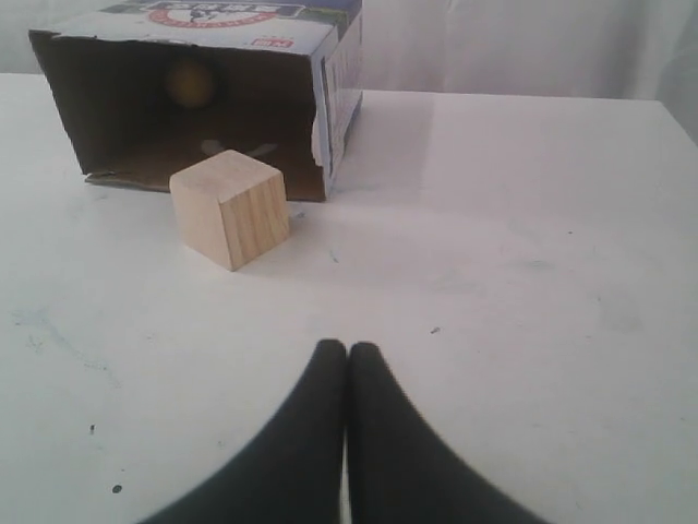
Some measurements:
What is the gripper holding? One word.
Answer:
Nothing
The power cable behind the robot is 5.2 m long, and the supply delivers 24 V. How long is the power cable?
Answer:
The power cable is 5.2 m long.
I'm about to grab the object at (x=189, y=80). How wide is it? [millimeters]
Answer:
About 56 millimetres.
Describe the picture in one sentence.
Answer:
A pale wooden block sits on a white surface in front of an open cardboard box with a round object in its shadowy interior, while a dark gripper points in from the bottom.
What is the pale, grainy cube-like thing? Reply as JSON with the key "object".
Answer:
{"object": "wooden block"}
